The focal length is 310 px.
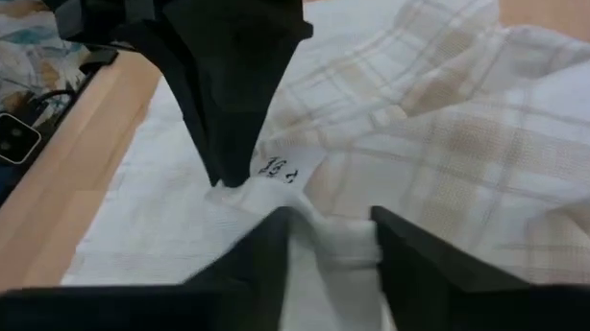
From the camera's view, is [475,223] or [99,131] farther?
[99,131]

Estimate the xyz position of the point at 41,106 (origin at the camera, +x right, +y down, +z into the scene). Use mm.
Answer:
(-301, -71, 374)

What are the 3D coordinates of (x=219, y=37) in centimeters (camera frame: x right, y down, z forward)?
(-2.8, -4.8, 11.8)

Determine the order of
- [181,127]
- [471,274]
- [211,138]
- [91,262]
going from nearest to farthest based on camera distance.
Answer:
1. [471,274]
2. [211,138]
3. [91,262]
4. [181,127]

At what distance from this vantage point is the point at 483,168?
14.3 cm

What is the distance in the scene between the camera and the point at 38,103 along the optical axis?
37.1cm

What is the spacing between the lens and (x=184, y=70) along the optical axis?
0.13m

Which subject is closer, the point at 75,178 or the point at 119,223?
the point at 119,223

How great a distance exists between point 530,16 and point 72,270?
44.9 centimetres

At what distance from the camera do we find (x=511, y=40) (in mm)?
204

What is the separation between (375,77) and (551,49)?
0.414 ft

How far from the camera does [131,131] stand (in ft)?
1.10

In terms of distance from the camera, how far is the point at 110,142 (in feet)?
1.10

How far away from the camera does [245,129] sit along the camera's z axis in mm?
137

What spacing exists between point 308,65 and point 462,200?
0.709ft

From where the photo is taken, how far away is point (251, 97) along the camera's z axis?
134mm

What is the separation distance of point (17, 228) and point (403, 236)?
372 millimetres
